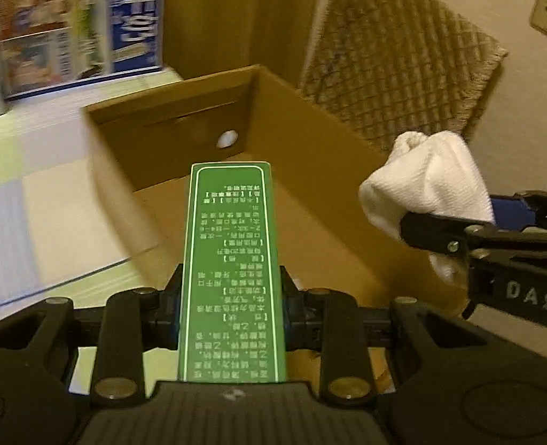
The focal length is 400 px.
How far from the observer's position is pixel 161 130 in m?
0.406

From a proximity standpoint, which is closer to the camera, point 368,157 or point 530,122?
point 368,157

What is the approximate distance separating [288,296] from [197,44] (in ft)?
2.566

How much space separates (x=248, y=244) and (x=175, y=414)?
0.072 metres

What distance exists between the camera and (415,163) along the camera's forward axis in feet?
0.601

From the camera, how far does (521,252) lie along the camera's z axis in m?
0.127

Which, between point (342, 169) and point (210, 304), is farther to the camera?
point (342, 169)

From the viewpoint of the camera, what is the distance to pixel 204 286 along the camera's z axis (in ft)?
0.378

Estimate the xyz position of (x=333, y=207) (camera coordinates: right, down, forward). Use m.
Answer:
(0.066, -0.016, 0.438)

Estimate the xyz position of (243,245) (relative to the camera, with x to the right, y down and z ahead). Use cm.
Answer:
(-0.9, 0.7, 12.5)

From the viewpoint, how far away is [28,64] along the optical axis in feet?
1.629

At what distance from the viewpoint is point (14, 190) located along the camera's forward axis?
40.7 centimetres

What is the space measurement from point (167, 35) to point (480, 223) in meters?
0.727

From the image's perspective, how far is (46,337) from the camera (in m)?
0.074

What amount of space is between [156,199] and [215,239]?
340 millimetres

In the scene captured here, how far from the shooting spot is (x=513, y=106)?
64.9 cm

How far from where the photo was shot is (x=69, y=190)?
429 mm

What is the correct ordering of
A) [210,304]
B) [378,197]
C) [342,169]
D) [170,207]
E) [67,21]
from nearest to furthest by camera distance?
[210,304] < [378,197] < [342,169] < [170,207] < [67,21]

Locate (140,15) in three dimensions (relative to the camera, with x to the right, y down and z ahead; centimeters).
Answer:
(-20.8, -32.7, 54.9)

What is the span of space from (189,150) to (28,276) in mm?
232

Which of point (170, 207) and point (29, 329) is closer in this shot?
point (29, 329)

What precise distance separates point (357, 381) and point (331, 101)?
0.898 metres

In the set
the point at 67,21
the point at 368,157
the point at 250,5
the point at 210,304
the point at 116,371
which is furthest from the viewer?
the point at 250,5
